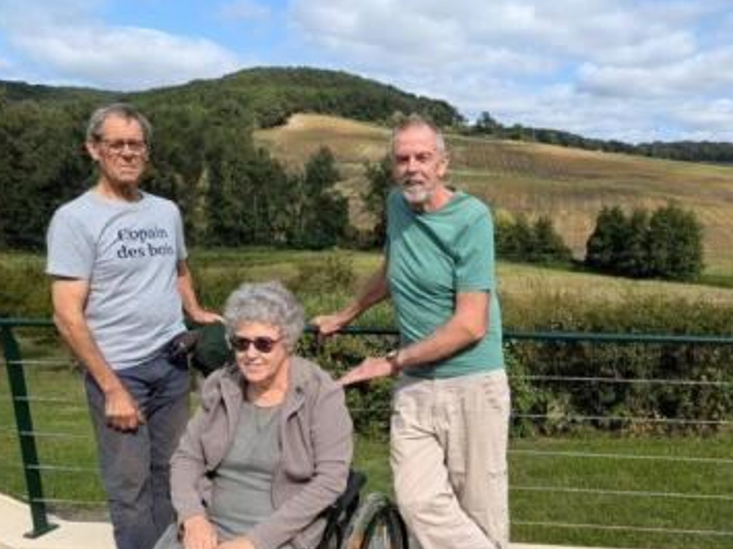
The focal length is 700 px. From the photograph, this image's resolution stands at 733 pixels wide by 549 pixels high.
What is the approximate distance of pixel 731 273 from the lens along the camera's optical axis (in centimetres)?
3494

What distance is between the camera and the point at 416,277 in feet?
7.69

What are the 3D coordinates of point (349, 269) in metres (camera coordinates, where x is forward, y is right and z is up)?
(32.29, -0.56, 0.21)

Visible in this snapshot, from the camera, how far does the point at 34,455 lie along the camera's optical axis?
12.2ft

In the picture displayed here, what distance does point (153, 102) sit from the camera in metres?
66.1

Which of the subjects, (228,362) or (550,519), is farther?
(550,519)

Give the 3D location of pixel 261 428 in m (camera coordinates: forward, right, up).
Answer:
(2.38, -0.33, -0.51)

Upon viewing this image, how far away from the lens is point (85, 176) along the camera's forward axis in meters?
49.9

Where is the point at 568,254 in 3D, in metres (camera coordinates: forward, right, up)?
(40.99, 12.33, 1.19)

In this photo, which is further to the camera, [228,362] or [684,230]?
[684,230]

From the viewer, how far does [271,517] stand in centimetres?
223

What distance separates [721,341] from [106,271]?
91.5 inches

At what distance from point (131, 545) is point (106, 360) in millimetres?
800

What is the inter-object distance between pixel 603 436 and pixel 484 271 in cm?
931

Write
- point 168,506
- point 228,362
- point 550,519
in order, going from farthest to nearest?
point 550,519, point 168,506, point 228,362

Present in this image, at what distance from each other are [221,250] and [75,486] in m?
38.1

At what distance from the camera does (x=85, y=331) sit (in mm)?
2646

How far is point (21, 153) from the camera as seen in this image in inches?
2011

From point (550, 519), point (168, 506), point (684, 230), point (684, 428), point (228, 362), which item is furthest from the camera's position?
point (684, 230)

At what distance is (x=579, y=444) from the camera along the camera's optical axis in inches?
370

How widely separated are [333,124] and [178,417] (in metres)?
70.1

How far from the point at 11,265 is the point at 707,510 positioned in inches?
1537

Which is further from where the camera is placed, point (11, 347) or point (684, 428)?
point (684, 428)
